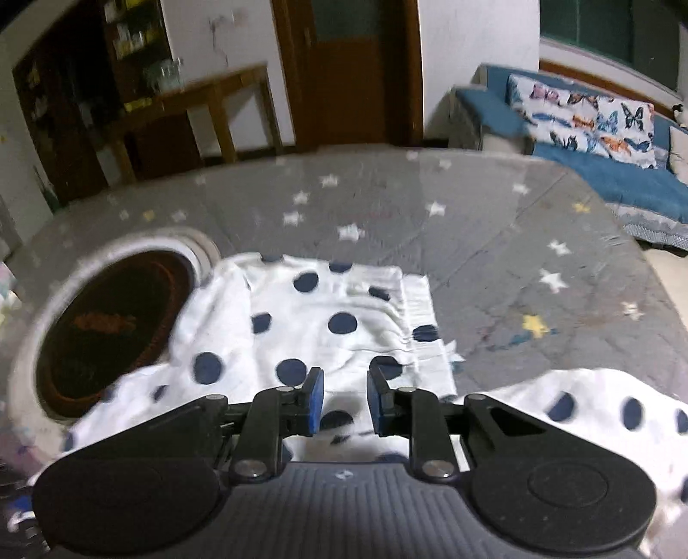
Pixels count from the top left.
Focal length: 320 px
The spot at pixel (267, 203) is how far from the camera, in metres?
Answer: Looks like 0.382 m.
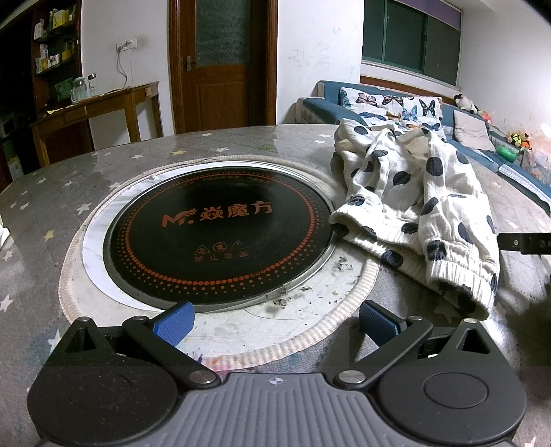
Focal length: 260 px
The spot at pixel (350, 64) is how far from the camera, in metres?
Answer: Looks like 1.817 m.
